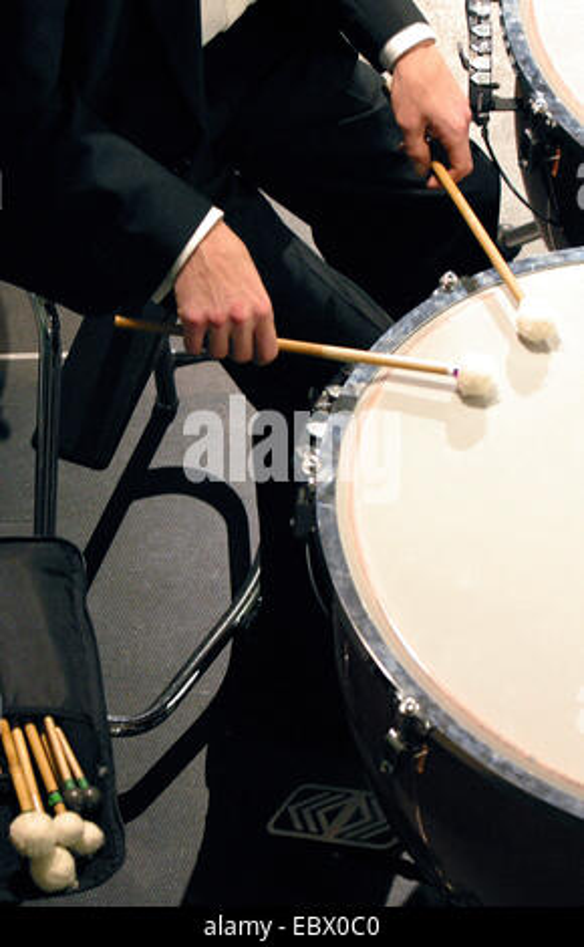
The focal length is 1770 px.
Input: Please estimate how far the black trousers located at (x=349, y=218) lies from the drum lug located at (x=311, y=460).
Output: 0.48 m.
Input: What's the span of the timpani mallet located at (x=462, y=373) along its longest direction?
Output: 0.32 m.
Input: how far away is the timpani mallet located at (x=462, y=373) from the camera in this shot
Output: 1.48 m.
